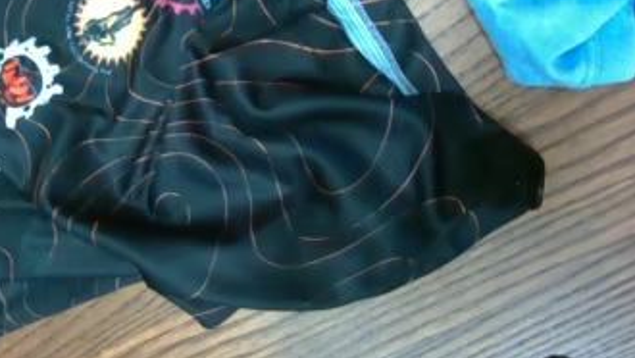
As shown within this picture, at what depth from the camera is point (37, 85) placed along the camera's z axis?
30.6cm

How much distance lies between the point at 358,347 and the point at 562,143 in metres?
0.133

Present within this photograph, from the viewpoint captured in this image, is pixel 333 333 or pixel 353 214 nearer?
pixel 353 214

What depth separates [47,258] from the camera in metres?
0.313

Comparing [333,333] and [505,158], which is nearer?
[505,158]

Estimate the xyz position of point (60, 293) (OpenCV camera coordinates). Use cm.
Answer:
(-13.9, 6.2, 32.4)

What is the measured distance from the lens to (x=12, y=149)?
0.310 meters

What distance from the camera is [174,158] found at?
303mm

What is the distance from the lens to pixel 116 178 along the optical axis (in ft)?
1.010

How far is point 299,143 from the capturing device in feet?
0.961

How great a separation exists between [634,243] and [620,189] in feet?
0.080

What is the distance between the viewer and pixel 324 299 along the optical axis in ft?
0.975

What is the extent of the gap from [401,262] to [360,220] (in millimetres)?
26

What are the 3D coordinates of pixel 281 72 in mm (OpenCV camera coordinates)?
(-17, -50, 290)

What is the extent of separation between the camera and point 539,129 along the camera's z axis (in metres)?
0.284

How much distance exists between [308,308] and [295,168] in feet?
0.219

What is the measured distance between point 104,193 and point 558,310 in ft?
0.726

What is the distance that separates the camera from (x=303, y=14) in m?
0.284

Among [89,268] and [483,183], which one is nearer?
[483,183]

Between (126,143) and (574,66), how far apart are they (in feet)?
0.668

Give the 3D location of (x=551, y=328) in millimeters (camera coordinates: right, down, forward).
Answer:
(104, 67, 300)
